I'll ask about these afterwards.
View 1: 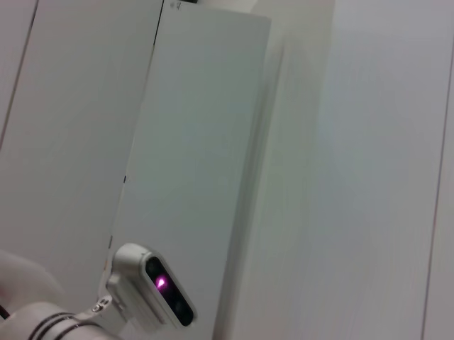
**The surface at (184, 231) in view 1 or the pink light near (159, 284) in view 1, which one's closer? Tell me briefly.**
The pink light near (159, 284) in view 1 is in front.

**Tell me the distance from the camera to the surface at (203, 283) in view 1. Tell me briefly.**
Maybe 1.289 m.

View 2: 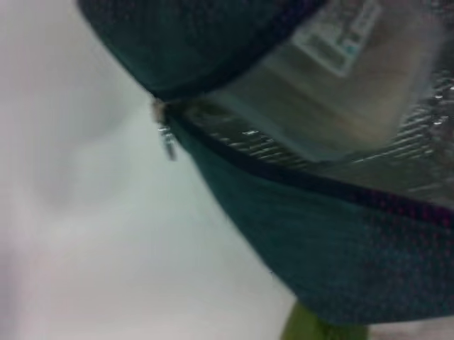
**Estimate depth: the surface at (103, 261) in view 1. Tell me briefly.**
Around 1.301 m.

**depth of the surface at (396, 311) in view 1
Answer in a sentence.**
The camera is 0.615 m from the surface at (396, 311) in view 1.

